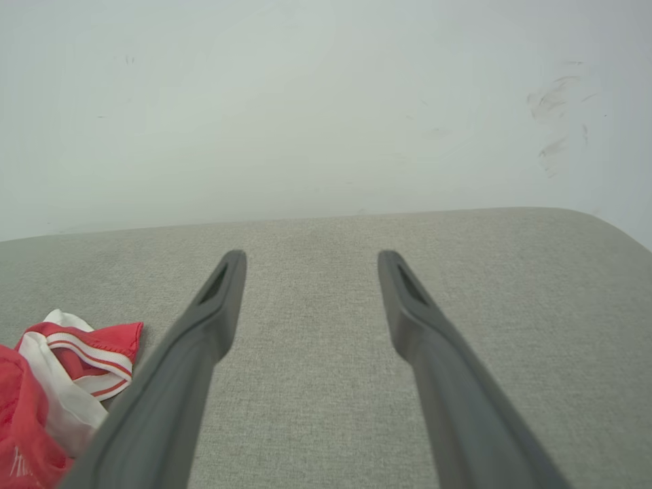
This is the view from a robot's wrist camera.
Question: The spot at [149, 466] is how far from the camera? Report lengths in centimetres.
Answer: Maybe 5.2 cm.

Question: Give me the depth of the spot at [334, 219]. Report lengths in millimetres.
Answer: Estimated at 500 mm.

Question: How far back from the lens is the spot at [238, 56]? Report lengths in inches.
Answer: The depth is 21.9 in.

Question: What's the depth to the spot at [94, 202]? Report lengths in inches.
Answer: 28.5 in.

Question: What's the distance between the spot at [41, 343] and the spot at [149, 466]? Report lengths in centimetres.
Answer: It's about 23.1 cm.

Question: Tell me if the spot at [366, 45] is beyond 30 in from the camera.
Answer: no

